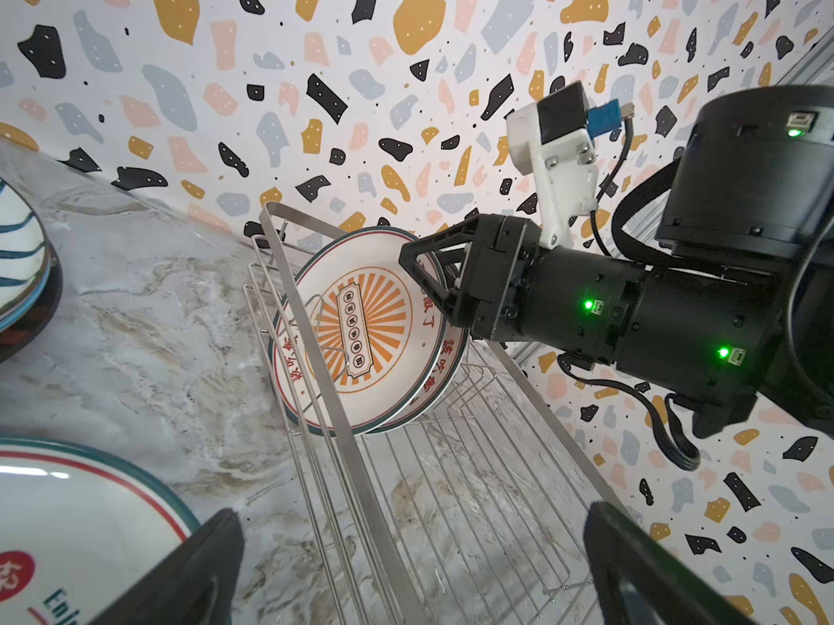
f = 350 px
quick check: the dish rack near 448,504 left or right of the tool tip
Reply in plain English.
To center on the dish rack near 448,504, the arm must translate right.
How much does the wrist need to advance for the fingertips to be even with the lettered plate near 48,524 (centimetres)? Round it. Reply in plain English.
Only counting the approach direction, the lettered plate near 48,524 is forward of the fingertip plane by 5 centimeters.
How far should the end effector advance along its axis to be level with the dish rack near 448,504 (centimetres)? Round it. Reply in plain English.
Along the gripper's pointing direction, the dish rack near 448,504 lies ahead of the fingertips by 19 centimeters.
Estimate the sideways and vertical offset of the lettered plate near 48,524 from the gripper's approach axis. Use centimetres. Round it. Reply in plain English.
To center the lettered plate near 48,524 on the tool axis, the gripper moves 17 centimeters left and 6 centimeters down.
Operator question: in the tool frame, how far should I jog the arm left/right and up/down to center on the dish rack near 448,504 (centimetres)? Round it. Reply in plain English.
To center the dish rack near 448,504 on the tool axis, the gripper moves 4 centimeters right and 24 centimeters down.
